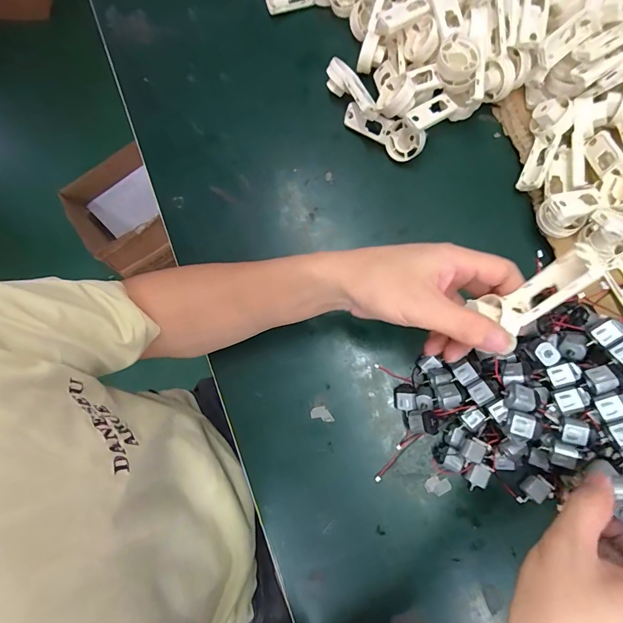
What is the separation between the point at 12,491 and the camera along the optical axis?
0.188 m

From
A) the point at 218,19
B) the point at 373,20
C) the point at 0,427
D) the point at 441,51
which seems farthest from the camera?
the point at 218,19

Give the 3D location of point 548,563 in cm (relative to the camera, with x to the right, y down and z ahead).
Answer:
(14.3, 15.2, 23.2)

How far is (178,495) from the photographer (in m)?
0.345

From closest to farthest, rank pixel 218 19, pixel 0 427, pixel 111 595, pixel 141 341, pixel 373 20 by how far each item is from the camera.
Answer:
1. pixel 0 427
2. pixel 111 595
3. pixel 141 341
4. pixel 373 20
5. pixel 218 19

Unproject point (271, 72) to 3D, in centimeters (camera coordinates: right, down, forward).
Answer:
(-4.8, -28.8, 46.2)

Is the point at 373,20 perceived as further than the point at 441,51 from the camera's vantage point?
Yes

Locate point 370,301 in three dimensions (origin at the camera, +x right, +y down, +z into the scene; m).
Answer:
(0.040, -0.007, 0.259)

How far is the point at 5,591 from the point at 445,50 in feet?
1.656

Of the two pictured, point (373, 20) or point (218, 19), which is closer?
point (373, 20)

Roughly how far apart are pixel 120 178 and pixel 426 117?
0.957 meters

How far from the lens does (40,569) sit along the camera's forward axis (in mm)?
186

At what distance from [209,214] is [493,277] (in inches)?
12.45

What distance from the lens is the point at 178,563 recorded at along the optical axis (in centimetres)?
31.8

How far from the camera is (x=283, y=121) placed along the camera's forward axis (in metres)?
0.445

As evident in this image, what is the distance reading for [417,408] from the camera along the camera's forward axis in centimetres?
34.8

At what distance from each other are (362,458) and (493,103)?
39.3 cm

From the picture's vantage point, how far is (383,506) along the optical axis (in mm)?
353

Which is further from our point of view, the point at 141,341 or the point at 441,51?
the point at 441,51

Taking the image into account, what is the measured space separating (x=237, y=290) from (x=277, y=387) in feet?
0.403

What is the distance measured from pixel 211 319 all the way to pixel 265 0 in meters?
0.418

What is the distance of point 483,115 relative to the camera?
422mm

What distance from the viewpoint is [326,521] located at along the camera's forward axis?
1.165ft
